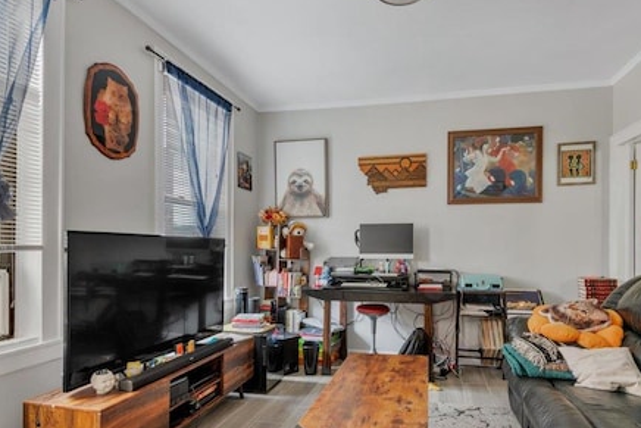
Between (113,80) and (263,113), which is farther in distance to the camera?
(263,113)

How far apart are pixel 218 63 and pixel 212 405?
2.78 metres

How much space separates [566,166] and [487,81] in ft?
3.78

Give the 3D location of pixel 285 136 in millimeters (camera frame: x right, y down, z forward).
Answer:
(-353, -863, 4343)

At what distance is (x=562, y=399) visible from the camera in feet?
5.18

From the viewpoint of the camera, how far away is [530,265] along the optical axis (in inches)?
134

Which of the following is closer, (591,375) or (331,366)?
(591,375)

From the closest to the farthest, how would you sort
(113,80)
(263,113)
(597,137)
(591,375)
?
(591,375), (113,80), (597,137), (263,113)

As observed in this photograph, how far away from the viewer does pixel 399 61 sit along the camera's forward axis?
3.19 meters

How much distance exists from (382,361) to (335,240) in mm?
1985

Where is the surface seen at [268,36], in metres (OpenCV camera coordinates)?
(-0.36, -1.31, 2.95)

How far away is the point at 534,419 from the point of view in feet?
5.23

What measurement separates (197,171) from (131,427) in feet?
6.34

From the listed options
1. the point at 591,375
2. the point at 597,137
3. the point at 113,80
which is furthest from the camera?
the point at 597,137

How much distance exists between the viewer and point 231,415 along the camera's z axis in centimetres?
258

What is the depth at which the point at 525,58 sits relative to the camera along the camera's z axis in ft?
9.91

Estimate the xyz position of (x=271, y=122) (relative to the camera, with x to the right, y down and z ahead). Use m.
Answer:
(-0.52, -1.02, 4.42)

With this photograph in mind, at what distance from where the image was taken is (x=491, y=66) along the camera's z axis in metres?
3.20

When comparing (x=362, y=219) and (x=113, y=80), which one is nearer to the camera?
(x=113, y=80)

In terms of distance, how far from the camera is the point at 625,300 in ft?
6.78

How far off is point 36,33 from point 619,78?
4326 mm

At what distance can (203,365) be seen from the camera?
2.52m

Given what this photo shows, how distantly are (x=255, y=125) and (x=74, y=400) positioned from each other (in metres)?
3.23
